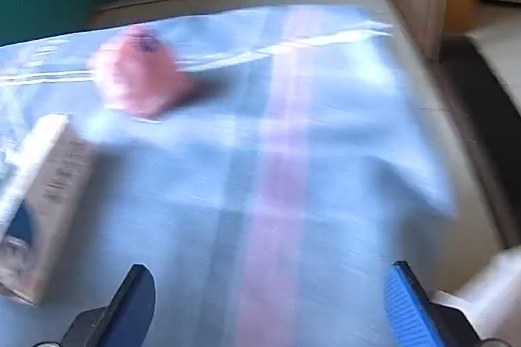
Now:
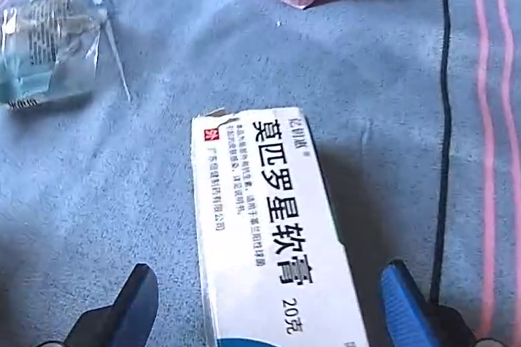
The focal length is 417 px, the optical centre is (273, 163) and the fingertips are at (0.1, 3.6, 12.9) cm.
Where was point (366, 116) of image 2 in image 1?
[182, 194]
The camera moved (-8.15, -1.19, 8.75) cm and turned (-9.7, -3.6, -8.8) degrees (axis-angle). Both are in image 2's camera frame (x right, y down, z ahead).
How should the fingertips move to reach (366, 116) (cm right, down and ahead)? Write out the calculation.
Same point in image 1: (182, 194)
Lens distortion: small
Corrected for the turn = (182, 194) rotated by (9.7, 3.6, 8.8) degrees = (211, 111)
Disparity in x = 211 - 366 = -155 px
Pixels from centre = 211 - 273 = -62 px
Depth = (focal length * move right - pixels from centre * move ahead) / disparity = (417 * (-8.15) - (-62) * 8.75) / (-155) = (-3398.55 - (-542.5)) / (-155) = -2856.05 / (-155) = 18.4 cm
Right of the camera = (x - centre x) * depth / focal length = (366 - 273) * 18.4 / 417 = 4.1 cm
Down from the camera = (y - centre y) * depth / focal length = (116 - 163) * 18.4 / 417 = -2.1 cm
From the fingertips = (right, down, depth) - fingertips = (4.1, -2.1, 18.4) - (0.1, 3.6, 12.9) = (4.0, -5.7, 5.5) cm
Is that point where the fingertips would close? no
